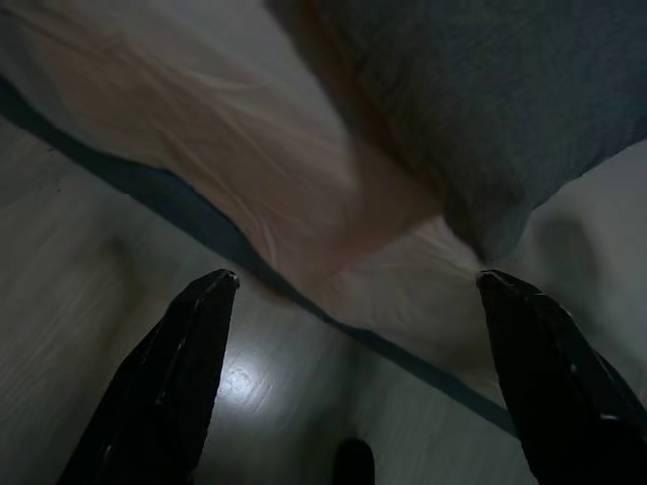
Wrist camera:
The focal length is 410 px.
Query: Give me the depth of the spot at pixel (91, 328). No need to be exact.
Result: 59 cm.
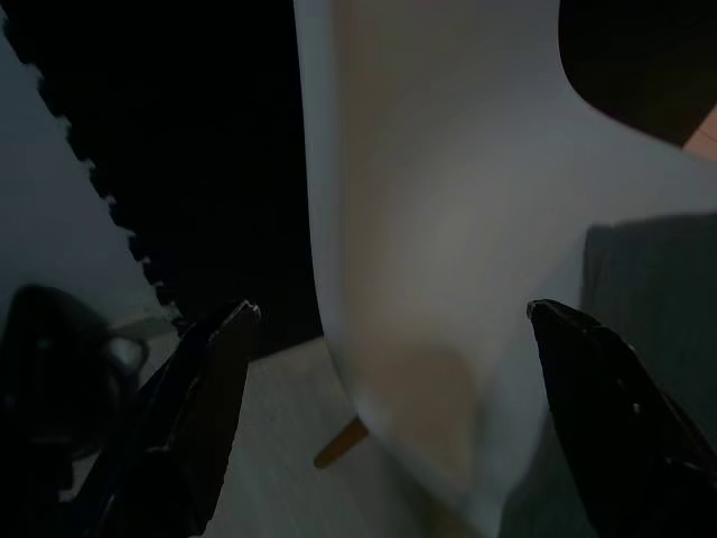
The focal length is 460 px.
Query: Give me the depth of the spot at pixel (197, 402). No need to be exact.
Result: 8 cm.
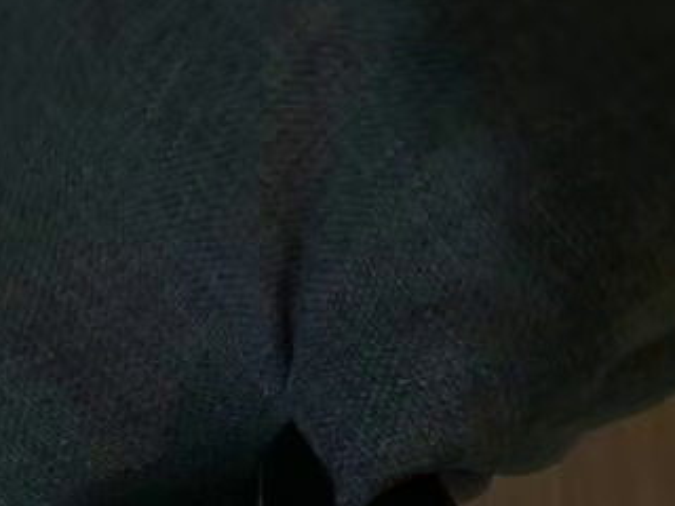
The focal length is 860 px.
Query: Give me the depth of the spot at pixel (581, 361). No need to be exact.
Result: 9 cm.
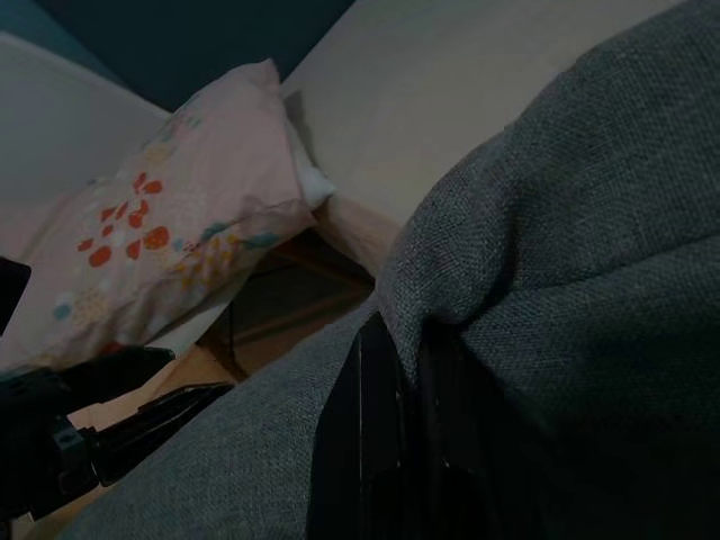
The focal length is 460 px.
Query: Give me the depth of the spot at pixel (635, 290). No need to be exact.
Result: 8 cm.
